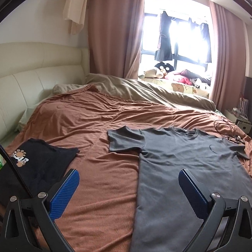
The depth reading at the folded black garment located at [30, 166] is 11.7 inches.
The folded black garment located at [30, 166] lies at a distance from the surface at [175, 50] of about 105.3 inches.
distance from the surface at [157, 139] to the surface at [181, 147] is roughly 4.8 inches
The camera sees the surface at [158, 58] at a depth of 67.4 inches.
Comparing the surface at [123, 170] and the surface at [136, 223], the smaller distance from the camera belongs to the surface at [136, 223].
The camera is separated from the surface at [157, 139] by 22.3 inches.
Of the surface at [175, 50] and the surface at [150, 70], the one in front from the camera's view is the surface at [150, 70].
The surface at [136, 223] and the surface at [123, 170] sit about 7.6 inches from each other.
